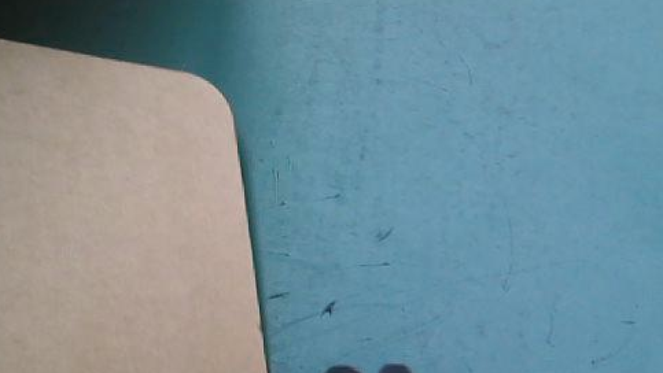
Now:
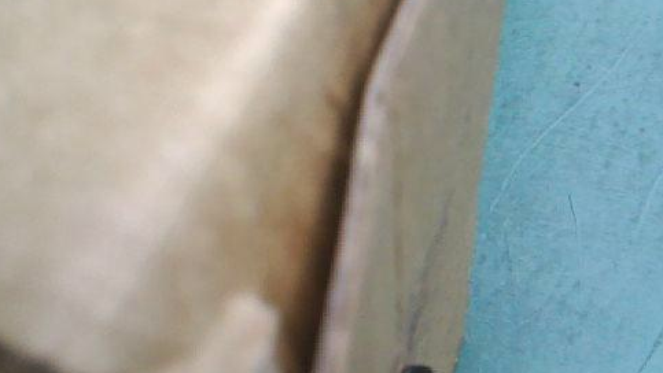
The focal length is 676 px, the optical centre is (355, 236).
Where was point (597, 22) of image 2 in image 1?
out of view
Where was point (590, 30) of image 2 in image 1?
out of view
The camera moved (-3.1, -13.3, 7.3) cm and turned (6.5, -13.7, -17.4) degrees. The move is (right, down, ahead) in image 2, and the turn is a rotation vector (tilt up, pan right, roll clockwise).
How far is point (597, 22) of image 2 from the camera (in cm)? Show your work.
Same point in image 1: out of view, so can't triangulate
Depth ≈ 28.1 cm
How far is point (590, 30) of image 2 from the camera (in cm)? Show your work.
Same point in image 1: out of view, so can't triangulate
Depth ≈ 28.0 cm
